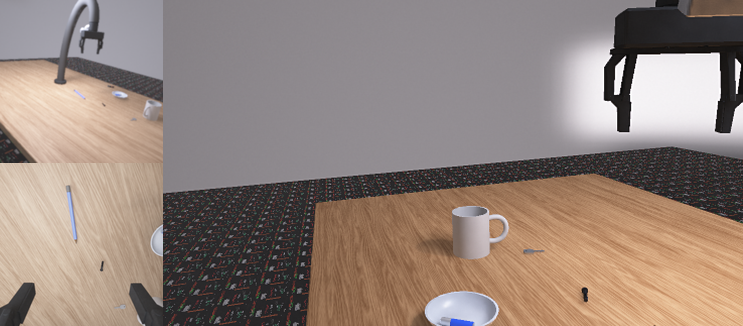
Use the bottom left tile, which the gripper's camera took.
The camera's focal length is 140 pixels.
**Question:** How distant is the pencil at (71,212) from the key at (121,306)? Round it.
**Answer:** 0.35 m

**Question:** How distant is the spot at pixel (143,269) from the spot at pixel (78,175)? Round it.
**Answer:** 0.32 m

**Question:** How distant is the spot at pixel (86,186) from the bolt at (102,266)? Round it.
**Answer:** 0.22 m

**Question:** How distant is the spot at pixel (155,265) from the spot at pixel (119,320)? Round it.
**Answer:** 0.24 m

**Question:** How distant is the spot at pixel (12,198) from the spot at pixel (77,244)? Round it.
**Answer:** 0.20 m

